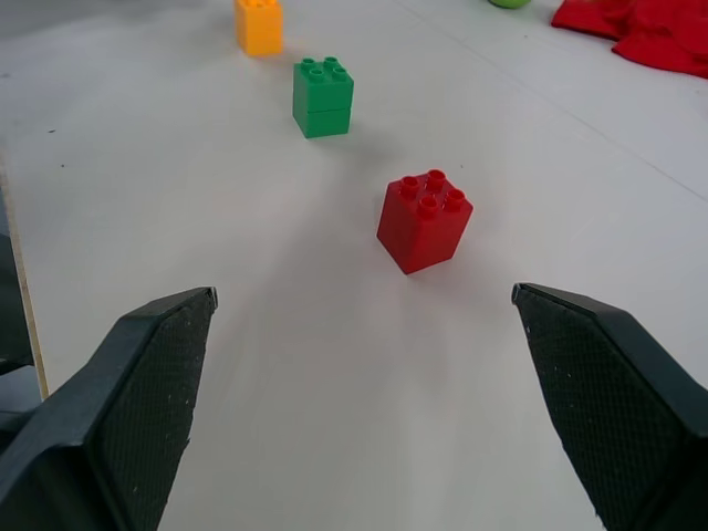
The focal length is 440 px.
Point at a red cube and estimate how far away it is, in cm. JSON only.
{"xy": [426, 212], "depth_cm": 20.1}
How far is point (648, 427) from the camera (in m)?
0.061
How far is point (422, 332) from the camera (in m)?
0.201
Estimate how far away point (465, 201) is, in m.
0.212
